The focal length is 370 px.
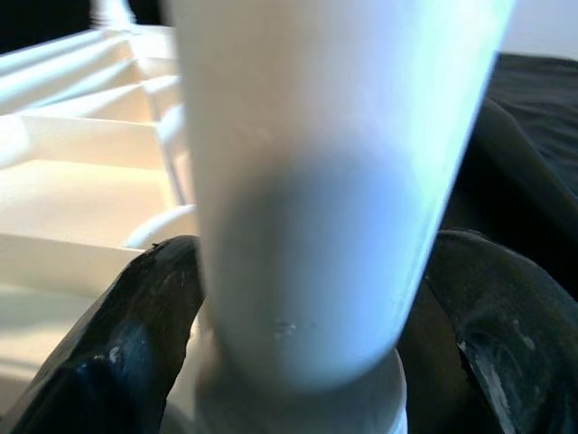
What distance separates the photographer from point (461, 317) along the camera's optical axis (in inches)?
2.86

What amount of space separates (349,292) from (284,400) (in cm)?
2.7

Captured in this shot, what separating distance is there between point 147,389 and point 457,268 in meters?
0.06

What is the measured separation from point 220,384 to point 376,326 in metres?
0.04

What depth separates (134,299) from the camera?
65 millimetres

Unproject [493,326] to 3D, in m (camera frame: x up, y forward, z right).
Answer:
(-0.021, 0.066, 0.037)

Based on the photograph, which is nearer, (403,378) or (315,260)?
(315,260)

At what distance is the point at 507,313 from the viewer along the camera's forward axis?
0.06 metres

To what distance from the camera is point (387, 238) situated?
0.200 ft

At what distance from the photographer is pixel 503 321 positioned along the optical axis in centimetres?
6.5

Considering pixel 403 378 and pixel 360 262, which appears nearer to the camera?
pixel 360 262

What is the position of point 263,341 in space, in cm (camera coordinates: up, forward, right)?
(-2.4, 6.6, -0.5)

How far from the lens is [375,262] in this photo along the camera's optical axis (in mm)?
61

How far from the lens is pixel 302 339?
6.2 centimetres

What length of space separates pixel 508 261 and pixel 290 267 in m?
0.04

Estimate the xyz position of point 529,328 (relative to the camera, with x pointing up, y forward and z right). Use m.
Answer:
(-0.020, 0.060, 0.040)

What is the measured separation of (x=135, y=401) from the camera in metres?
0.06

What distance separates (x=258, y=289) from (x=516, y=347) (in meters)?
0.04

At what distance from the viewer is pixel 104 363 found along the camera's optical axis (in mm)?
57

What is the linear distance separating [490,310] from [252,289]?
4.4 centimetres
